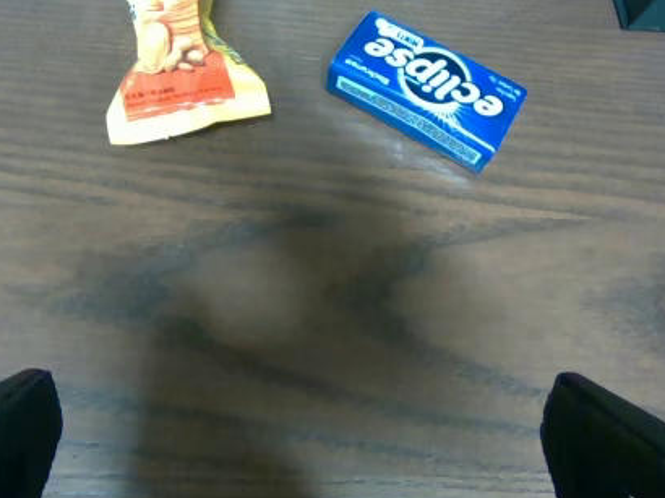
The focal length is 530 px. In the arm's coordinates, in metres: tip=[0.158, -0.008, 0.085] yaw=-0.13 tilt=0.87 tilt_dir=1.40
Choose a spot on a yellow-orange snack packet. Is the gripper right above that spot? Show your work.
Yellow-orange snack packet: pixel (190, 88)
Where the gripper would land: (281, 419)
Offset right in the image ≈ -0.039 m
Offset up in the image ≈ 0.122 m
Image right, in the arm's axes = (cos(yaw), sin(yaw)) = (cos(-0.13), sin(-0.13)) = (0.992, -0.130)
Image up, in the arm's axes = (-sin(yaw), cos(yaw)) = (0.130, 0.992)
Move = offset right * image right + offset up * image up = -0.039 * (0.992, -0.130) + 0.122 * (0.130, 0.992) = (-0.023, 0.126) m
New position = tip + move = (0.158, -0.008) + (-0.023, 0.126) = (0.135, 0.118) m
Length of the move = sqrt((-0.023)^2 + 0.126^2) = 0.128 m
Lined up (within 0.02 m)? 0.128 >= 0.02, so no
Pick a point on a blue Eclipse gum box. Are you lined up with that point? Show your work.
Blue Eclipse gum box: pixel (411, 81)
Where the gripper would land: (281, 419)
Offset right in the image ≈ 0.050 m
Offset up in the image ≈ 0.129 m
Image right, in the arm's axes = (cos(yaw), sin(yaw)) = (cos(-0.13), sin(-0.13)) = (0.992, -0.130)
Image up, in the arm's axes = (-sin(yaw), cos(yaw)) = (0.130, 0.992)
Move = offset right * image right + offset up * image up = 0.050 * (0.992, -0.130) + 0.129 * (0.130, 0.992) = (0.066, 0.121) m
New position = tip + move = (0.158, -0.008) + (0.066, 0.121) = (0.224, 0.113) m
Length of the move = sqrt(0.066^2 + 0.121^2) = 0.138 m
Lined up (within 0.02 m)? 0.138 >= 0.02, so no
